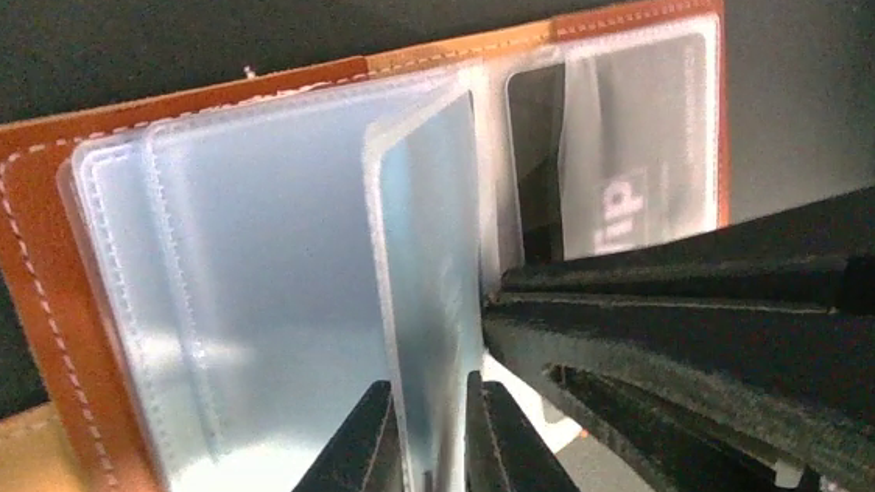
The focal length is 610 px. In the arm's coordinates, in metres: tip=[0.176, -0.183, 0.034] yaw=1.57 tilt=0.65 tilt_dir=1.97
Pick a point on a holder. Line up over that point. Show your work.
Holder: at (28, 212)
Spot straight below the gripper: (367, 355)
Offset right in the picture ≈ -0.050 m
Offset up in the picture ≈ 0.034 m
Picture right, in the arm's axes = (cos(yaw), sin(yaw)) = (cos(1.57), sin(1.57)) = (0.001, 1.000)
Picture up, in the arm's axes = (-sin(yaw), cos(yaw)) = (-1.000, 0.001)
Move = offset right × picture right + offset up × picture up = -0.050 × (0.001, 1.000) + 0.034 × (-1.000, 0.001) = (-0.034, -0.050) m
New position = tip + move = (0.176, -0.183) + (-0.034, -0.050) = (0.142, -0.233) m
Distance to move = √((-0.034)² + (-0.050)²) = 0.060 m
Already lined up (within 0.02 m)? 0.060 ≥ 0.02, so no
